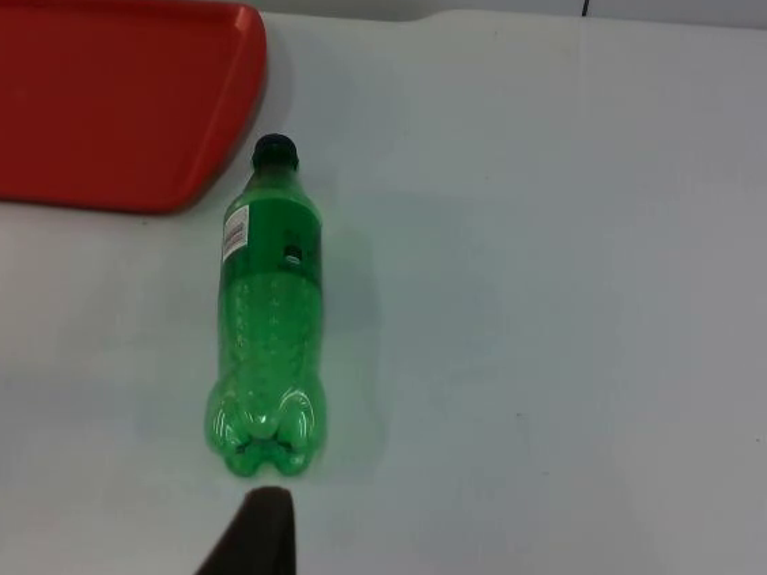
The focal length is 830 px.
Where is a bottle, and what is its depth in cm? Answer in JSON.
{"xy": [267, 404], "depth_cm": 40.7}
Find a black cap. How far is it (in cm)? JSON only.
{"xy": [275, 150], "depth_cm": 54.6}
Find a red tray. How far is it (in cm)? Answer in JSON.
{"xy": [89, 101], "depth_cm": 64.5}
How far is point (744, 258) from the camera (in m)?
0.535
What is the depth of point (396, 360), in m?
0.487
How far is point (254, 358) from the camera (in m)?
0.422
